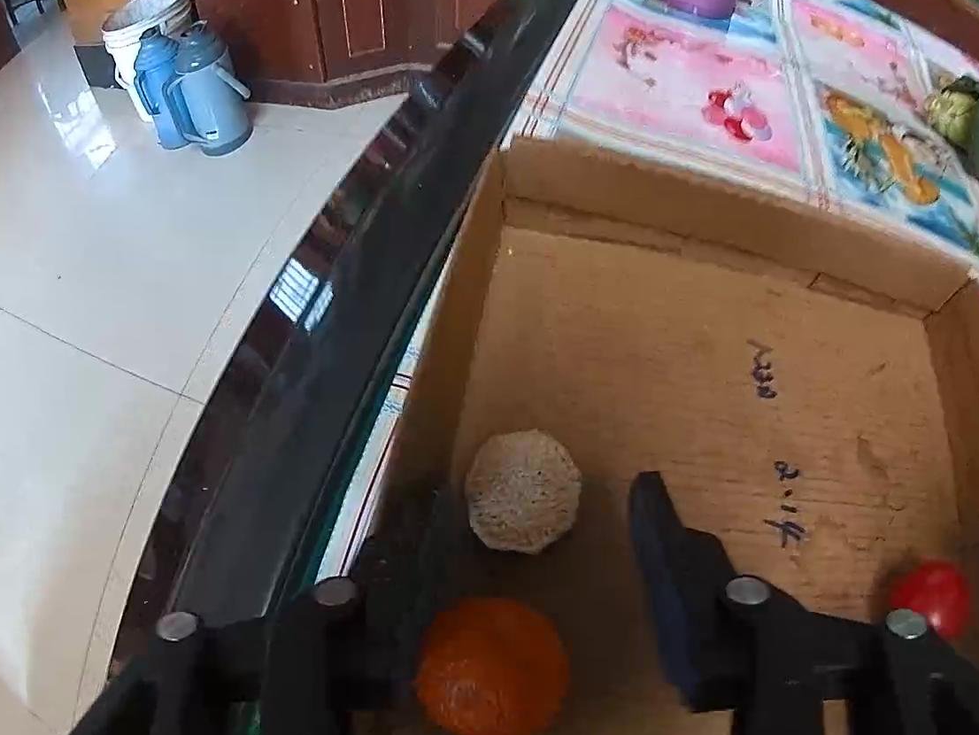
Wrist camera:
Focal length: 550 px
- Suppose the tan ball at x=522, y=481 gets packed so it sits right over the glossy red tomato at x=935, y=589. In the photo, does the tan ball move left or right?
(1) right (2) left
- 1
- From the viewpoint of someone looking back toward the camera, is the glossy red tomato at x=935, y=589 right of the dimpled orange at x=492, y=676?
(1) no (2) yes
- 1
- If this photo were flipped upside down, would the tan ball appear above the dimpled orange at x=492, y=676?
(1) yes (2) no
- 2
